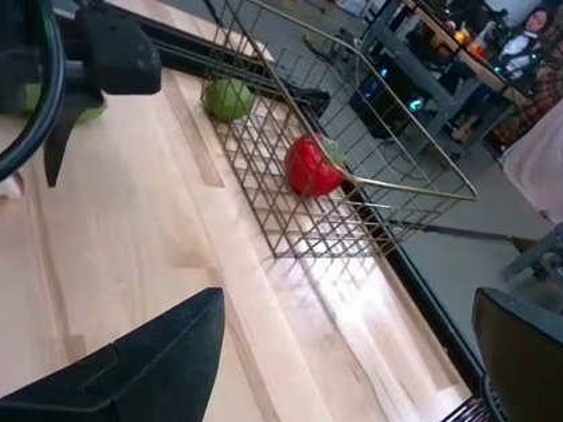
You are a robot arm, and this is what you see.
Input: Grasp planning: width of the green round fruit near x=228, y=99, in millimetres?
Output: It measures about 56 mm.
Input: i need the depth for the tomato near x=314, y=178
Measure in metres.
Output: The tomato near x=314, y=178 sits about 0.463 m away.
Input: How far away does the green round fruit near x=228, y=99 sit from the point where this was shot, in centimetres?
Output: 49.1 cm, roughly.
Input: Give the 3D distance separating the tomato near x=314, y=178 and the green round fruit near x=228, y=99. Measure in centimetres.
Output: 13.7 cm or so.
